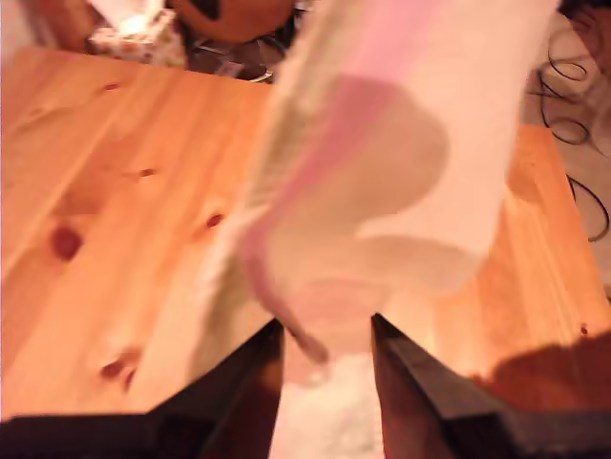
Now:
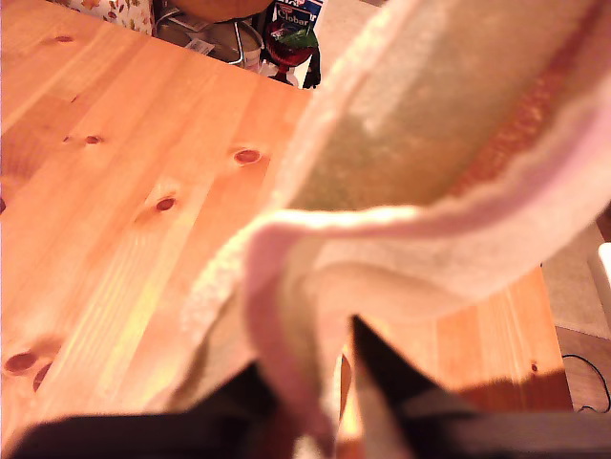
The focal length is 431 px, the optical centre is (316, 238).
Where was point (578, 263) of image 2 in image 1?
out of view
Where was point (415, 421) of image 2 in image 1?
on the gripper
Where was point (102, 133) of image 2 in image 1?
[153, 165]
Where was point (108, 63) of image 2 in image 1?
[151, 101]
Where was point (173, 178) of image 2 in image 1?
[218, 195]
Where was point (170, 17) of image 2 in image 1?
[200, 46]
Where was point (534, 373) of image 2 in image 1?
[584, 336]
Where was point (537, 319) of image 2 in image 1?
[586, 284]
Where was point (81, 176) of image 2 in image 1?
[141, 206]
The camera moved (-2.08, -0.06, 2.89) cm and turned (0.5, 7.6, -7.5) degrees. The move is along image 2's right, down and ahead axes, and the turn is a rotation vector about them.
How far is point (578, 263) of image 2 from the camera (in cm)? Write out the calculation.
Match in image 1: out of view, so can't triangulate
Depth ≈ 159.7 cm
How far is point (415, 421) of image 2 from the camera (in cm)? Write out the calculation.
Match in image 1: it moves with the camera, so can't triangulate
Depth ≈ 7.2 cm
